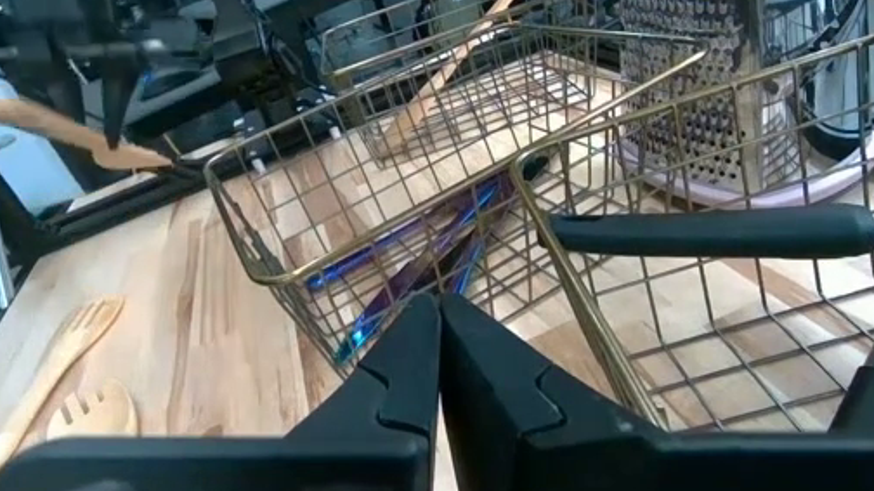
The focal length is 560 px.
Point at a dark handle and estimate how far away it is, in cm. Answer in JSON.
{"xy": [828, 231], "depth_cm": 19.6}
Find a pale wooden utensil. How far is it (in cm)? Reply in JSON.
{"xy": [99, 413], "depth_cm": 39.7}
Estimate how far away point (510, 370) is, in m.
0.072
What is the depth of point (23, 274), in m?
0.689
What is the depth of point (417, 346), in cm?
8.0
